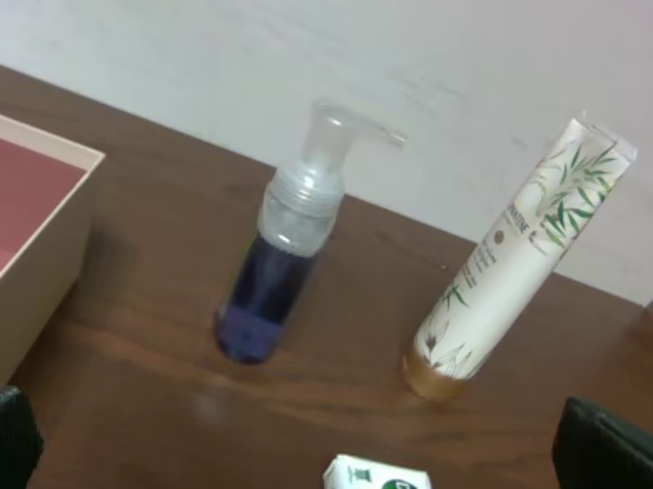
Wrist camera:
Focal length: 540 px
(1) Would cropping away the right half of this picture keep the white Pantene tube in view?
Solution: no
(2) If the next step is backing off from the white Pantene tube, which way, right or left in the camera image, should the gripper head?
Solution: left
